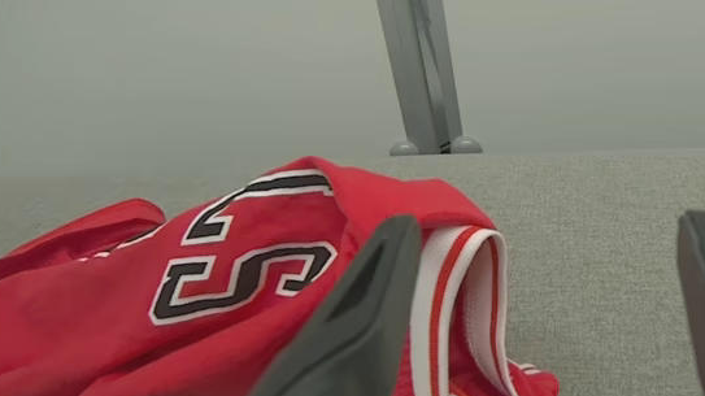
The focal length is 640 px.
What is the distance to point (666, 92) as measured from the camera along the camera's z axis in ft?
2.16

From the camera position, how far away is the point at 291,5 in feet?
2.51

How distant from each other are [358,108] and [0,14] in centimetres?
45.1

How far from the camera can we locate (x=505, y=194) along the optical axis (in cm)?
41.2

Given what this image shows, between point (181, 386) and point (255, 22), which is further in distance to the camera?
point (255, 22)

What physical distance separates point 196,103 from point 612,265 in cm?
67.0

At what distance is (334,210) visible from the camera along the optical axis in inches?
8.95

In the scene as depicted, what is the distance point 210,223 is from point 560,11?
1.765 ft

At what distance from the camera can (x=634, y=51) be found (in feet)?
2.13

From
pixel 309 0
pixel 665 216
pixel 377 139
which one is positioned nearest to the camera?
pixel 665 216

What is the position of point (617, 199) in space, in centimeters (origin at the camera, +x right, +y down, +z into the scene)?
(16.2, 0.2, 37.6)

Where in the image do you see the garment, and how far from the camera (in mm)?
(138,333), 261 mm

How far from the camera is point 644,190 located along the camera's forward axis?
0.38 m

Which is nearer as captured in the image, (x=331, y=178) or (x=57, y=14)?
(x=331, y=178)

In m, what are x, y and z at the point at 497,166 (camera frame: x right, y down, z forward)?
(0.102, -0.022, 0.454)

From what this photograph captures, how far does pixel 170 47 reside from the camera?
33.47 inches

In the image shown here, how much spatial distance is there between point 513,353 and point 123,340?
0.499 feet

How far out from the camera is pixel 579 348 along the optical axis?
27.3 cm
